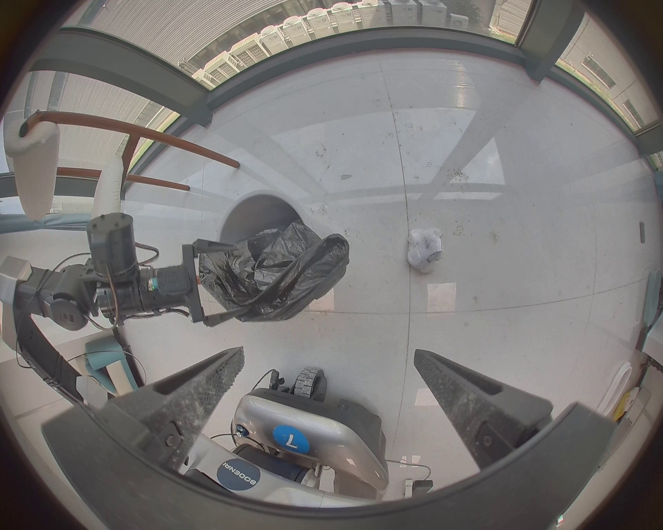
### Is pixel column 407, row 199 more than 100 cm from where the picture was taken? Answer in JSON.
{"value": false}

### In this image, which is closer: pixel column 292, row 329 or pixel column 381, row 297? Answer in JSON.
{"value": "pixel column 381, row 297"}

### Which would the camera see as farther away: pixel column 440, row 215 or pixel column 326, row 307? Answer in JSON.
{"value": "pixel column 326, row 307"}

